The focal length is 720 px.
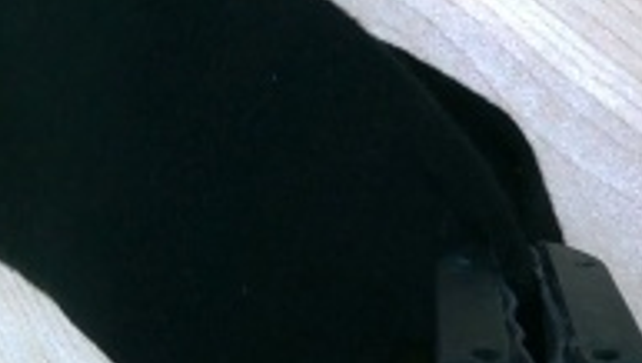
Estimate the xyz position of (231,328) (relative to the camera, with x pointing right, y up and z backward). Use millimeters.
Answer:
(-16, -27, -134)

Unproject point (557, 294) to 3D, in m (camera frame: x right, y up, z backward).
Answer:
(0.029, -0.014, -0.085)

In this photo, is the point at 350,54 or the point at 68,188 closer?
the point at 350,54

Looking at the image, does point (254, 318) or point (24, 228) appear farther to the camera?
point (24, 228)

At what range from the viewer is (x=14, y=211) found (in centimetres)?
16.4

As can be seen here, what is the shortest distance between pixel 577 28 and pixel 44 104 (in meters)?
0.109

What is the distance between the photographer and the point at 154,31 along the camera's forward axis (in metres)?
0.155

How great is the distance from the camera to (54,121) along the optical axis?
0.525ft

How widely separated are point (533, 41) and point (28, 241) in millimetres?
112

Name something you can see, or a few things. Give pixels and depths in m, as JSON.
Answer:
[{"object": "sock", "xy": [134, 141], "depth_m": 0.151}]

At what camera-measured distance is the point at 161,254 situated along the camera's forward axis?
5.65 inches

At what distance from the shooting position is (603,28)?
136mm

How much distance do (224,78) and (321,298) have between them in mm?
47

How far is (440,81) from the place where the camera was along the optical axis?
0.145 meters

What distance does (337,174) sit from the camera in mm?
128

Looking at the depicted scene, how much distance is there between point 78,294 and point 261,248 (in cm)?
4.6

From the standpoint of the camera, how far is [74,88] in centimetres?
16.0

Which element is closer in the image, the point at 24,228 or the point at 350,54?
the point at 350,54
